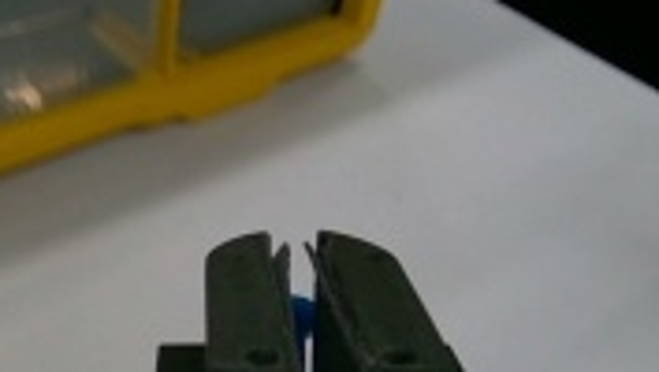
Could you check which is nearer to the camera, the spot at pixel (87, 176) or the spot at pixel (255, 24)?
The spot at pixel (87, 176).
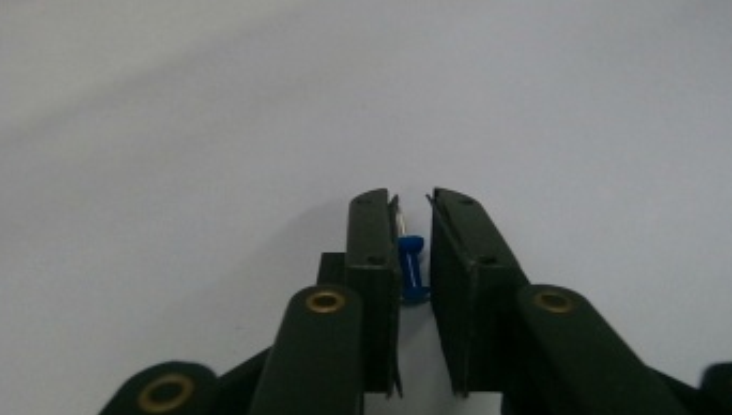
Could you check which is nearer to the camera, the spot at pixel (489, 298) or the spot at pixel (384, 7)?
The spot at pixel (489, 298).
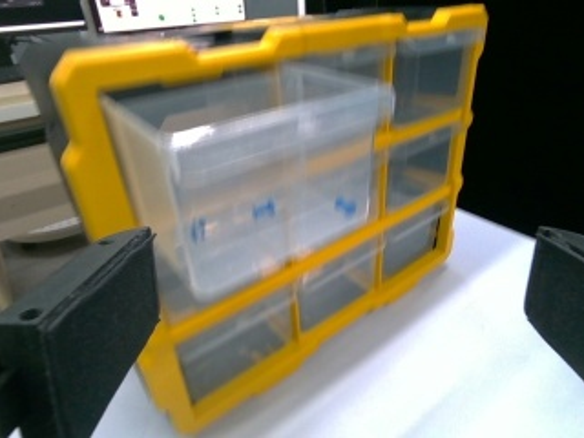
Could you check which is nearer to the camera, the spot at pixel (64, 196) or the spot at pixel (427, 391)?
The spot at pixel (427, 391).
